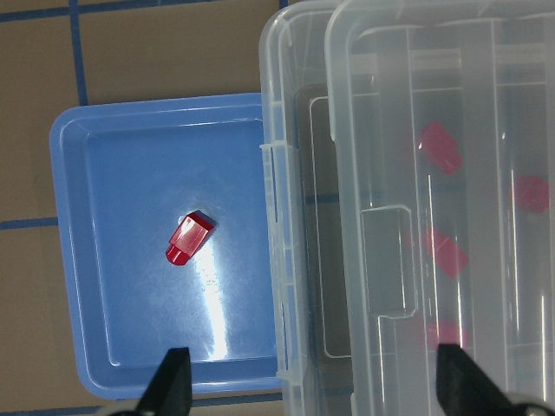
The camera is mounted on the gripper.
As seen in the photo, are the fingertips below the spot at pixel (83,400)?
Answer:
no
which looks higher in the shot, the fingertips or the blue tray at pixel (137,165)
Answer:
the blue tray at pixel (137,165)
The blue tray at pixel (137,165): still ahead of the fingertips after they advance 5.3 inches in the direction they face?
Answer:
yes
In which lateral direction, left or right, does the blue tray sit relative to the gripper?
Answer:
left
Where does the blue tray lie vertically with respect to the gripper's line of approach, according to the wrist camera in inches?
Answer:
2.9 up
